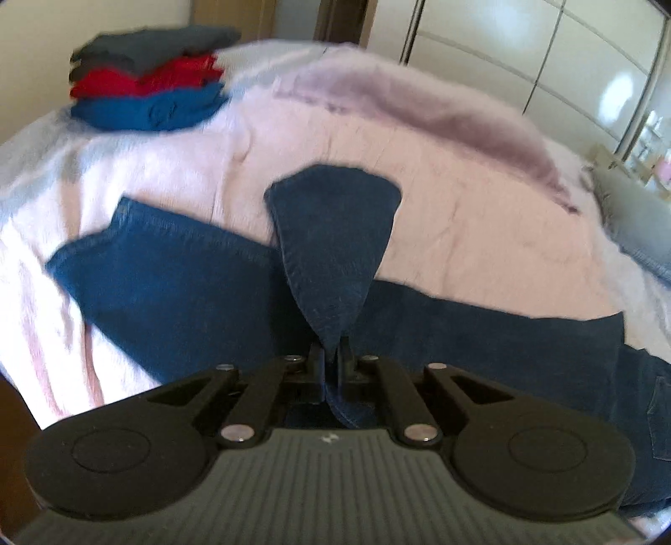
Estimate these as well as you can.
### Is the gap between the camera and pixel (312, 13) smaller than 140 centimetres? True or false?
False.

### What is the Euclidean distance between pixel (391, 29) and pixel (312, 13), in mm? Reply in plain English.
The 3D distance between pixel (391, 29) and pixel (312, 13) comes to 1155 millimetres.

